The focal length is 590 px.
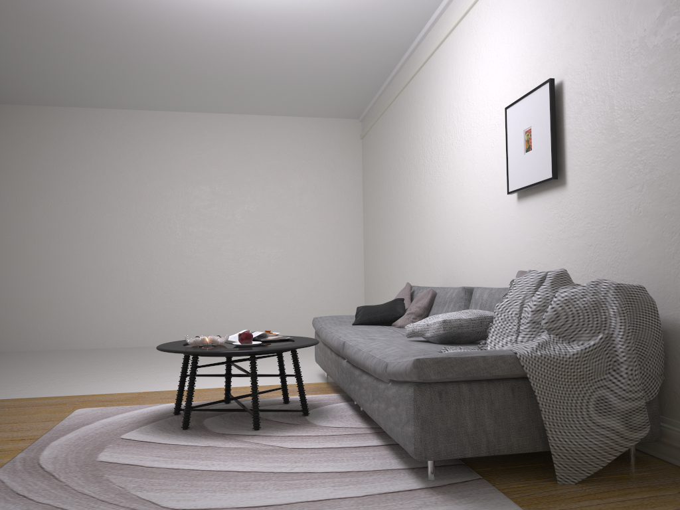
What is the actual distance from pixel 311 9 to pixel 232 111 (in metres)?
3.27

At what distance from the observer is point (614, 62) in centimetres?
286

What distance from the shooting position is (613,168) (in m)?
2.87

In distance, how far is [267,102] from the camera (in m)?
7.80

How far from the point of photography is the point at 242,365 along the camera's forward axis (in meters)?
5.85

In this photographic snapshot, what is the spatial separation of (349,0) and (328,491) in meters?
4.18

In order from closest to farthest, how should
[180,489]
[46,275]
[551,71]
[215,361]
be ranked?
[180,489] → [551,71] → [215,361] → [46,275]

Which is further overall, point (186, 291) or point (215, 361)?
point (186, 291)

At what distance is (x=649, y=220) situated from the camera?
262cm

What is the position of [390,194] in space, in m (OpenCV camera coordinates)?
(0.32, -0.73, 7.08)

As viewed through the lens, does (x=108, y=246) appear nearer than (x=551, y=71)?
No

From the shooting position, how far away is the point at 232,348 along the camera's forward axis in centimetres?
318

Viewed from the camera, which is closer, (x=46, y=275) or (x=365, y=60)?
(x=365, y=60)

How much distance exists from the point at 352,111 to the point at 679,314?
643cm

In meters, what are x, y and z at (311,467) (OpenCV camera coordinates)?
(-0.22, 0.89, 2.47)

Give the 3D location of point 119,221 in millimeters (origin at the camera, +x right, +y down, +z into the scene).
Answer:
(-3282, -459, 7903)

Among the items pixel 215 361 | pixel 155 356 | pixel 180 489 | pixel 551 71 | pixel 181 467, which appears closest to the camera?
pixel 180 489

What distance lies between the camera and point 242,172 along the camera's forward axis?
828 cm

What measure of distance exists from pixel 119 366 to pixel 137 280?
2.18 m

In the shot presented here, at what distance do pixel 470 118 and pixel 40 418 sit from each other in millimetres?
3632

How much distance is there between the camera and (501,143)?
4.08 metres

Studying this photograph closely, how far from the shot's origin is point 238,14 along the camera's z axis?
5252mm

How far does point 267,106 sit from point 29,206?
3.36 metres
